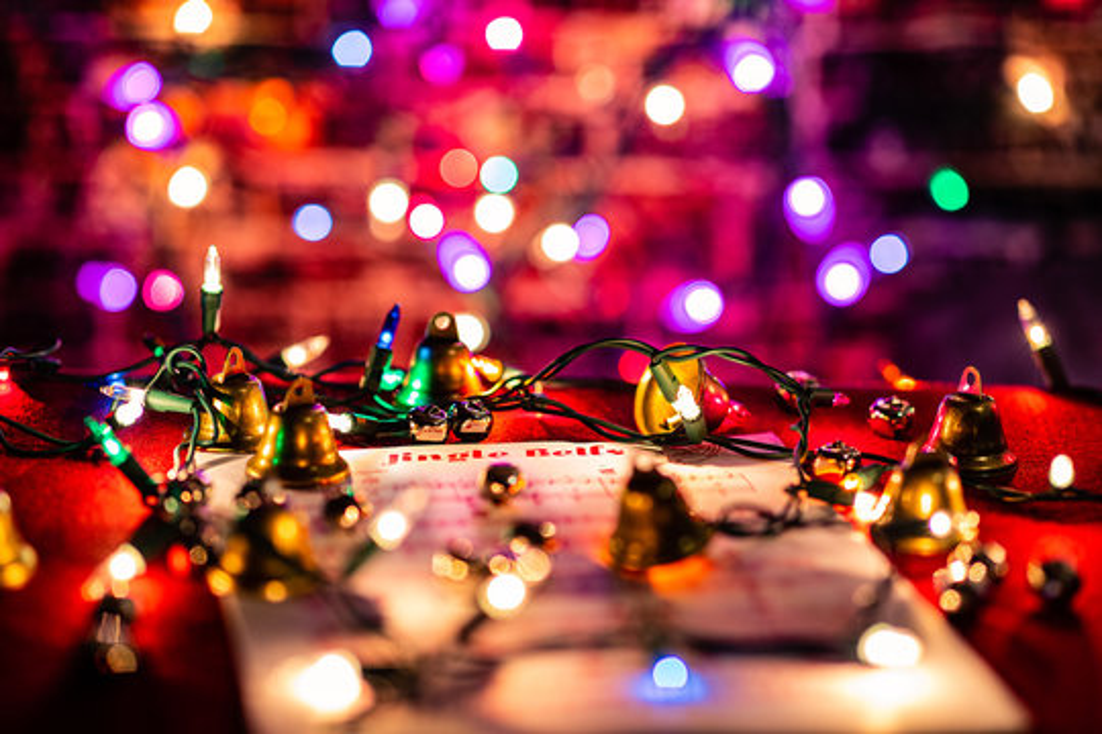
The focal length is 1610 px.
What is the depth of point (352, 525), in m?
0.49
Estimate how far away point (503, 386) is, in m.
0.63
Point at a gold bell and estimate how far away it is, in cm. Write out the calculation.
Location: (972, 433)
Opposite edges: (962, 376), (990, 480)
Size in pixels = √((990 - 962)² + (480 - 376)²) = 108 px
Real size ≈ 3.7 cm
Depth = focal length × real size / size in pixels = 1610 × 3.7 / 108 = 55.2 cm
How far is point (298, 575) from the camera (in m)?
0.45
